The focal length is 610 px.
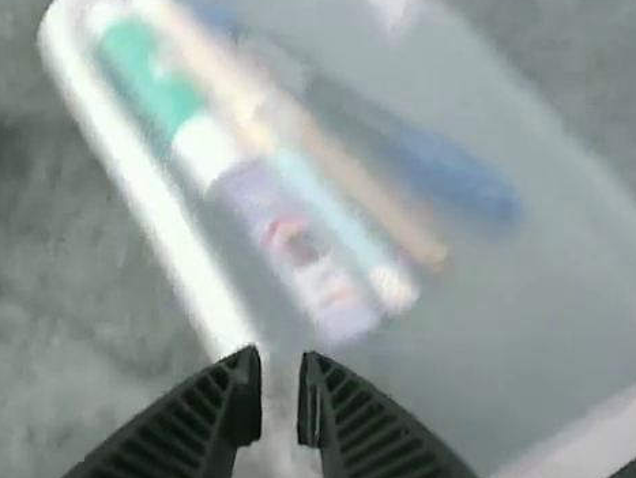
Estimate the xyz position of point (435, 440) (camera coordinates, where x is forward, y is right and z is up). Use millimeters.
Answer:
(99, 19, -33)

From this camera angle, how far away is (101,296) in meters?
0.18

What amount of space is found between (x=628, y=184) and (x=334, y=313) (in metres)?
0.11

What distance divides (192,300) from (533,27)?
6.76 inches

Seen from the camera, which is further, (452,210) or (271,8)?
(271,8)

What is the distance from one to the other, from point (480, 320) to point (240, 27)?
138 mm

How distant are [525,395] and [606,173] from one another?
88 mm

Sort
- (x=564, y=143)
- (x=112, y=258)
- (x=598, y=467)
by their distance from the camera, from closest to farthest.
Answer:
(x=598, y=467)
(x=112, y=258)
(x=564, y=143)

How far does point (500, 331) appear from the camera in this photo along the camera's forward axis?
0.18 meters

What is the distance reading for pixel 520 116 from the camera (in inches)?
8.74

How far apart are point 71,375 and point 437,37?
0.578 ft

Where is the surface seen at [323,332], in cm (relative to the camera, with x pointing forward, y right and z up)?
(17.7, 0.2, -2.7)

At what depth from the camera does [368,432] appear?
0.10 m

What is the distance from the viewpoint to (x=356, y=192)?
201 millimetres

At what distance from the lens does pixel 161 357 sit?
0.17m

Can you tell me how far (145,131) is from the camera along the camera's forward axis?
7.88 inches

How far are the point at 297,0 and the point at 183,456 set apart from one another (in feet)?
0.64

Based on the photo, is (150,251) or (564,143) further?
(564,143)

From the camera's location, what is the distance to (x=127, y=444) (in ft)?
0.31

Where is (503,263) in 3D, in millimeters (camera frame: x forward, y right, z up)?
(193, 58, -8)

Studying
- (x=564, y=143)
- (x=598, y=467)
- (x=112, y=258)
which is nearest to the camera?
(x=598, y=467)

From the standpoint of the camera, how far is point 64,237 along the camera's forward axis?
0.19 m

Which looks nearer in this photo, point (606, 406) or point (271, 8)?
point (606, 406)
